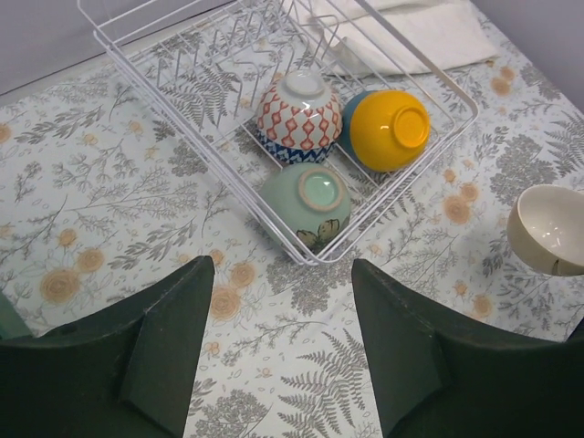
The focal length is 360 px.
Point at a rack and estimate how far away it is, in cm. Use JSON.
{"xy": [203, 77], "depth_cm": 52.1}
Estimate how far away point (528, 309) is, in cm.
50.3
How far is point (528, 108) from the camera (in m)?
0.634
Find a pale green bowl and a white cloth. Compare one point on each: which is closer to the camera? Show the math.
Pale green bowl: pixel (307, 193), depth ≈ 39.8 cm
White cloth: pixel (443, 27), depth ≈ 63.4 cm
Depths: 39.8 < 63.4
Closer to the camera: pale green bowl
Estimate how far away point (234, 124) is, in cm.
50.6
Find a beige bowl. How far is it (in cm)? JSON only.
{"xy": [546, 218], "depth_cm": 44.7}
